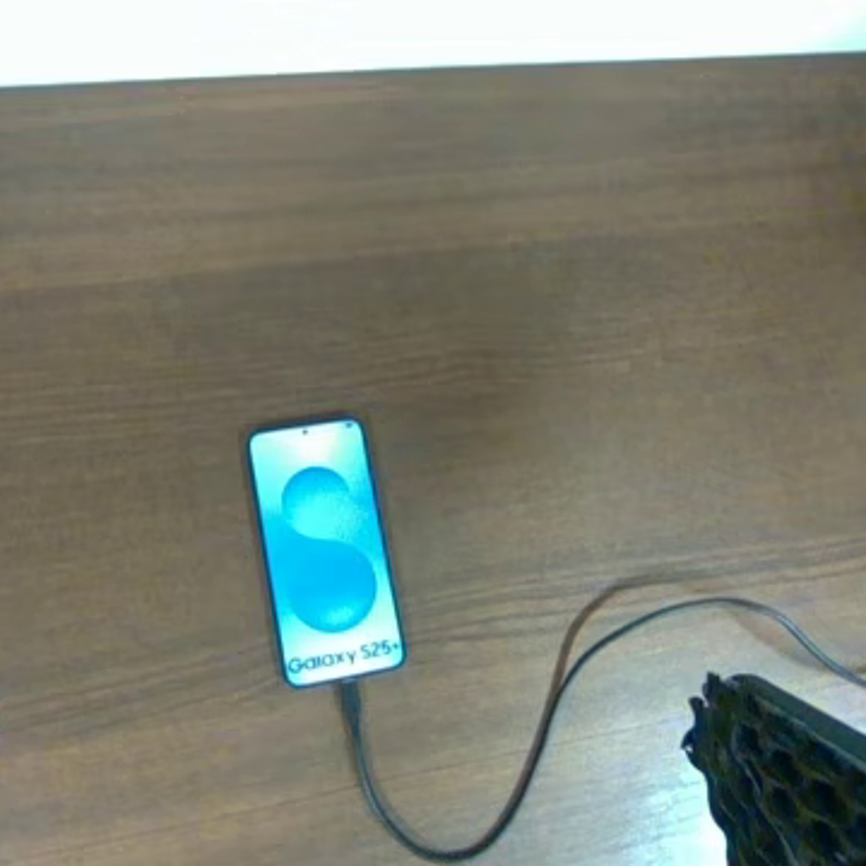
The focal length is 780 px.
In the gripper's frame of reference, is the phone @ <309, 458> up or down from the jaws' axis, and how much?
16.0 centimetres down

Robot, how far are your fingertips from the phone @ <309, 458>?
roughly 40.3 centimetres

